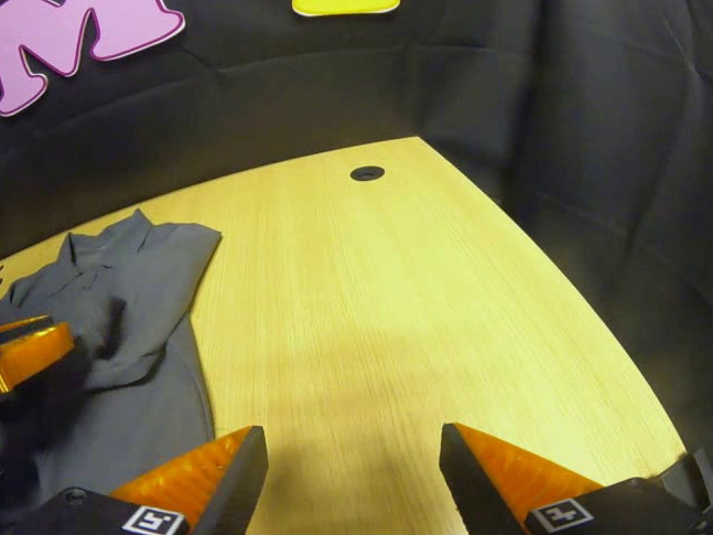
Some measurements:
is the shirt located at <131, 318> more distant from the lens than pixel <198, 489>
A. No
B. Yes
B
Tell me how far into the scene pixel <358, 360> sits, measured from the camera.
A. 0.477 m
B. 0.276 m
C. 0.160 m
B
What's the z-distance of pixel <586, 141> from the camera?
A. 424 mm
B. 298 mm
A
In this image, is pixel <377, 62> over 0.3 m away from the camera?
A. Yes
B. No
A
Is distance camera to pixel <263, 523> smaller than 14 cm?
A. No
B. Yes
A
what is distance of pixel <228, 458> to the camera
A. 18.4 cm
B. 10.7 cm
B
